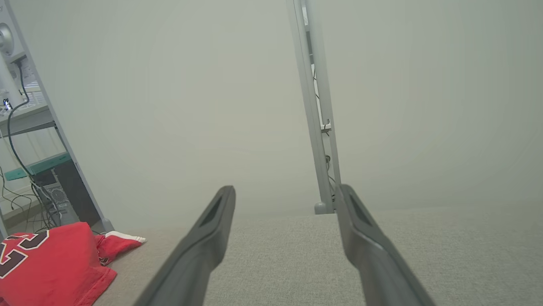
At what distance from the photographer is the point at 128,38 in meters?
0.81

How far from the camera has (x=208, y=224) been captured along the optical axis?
0.08m

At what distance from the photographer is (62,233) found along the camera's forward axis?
1.360 ft

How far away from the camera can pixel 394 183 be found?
2.319 ft

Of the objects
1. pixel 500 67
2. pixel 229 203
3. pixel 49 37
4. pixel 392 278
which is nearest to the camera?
pixel 392 278

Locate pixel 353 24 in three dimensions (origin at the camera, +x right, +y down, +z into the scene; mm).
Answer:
(204, -318, 625)

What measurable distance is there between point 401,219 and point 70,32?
3.703 feet

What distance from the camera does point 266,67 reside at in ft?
2.35

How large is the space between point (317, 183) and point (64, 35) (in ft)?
3.23

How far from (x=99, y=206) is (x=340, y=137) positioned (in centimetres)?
106.2

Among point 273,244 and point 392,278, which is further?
point 273,244

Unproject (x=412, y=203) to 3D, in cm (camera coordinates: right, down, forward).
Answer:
(41.8, 15.0, 70.5)

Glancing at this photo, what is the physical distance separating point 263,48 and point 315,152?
326 mm

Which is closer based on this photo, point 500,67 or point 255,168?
point 500,67

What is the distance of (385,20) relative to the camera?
0.60 metres

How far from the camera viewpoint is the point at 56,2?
84.2 cm

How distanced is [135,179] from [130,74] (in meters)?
0.39

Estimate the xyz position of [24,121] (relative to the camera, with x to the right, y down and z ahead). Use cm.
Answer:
(-110.6, -14.3, 112.6)

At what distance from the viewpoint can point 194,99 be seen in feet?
2.65

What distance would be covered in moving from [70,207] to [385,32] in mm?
2071

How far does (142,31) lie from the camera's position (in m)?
0.79

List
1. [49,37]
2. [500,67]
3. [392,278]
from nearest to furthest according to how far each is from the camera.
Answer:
[392,278] → [500,67] → [49,37]
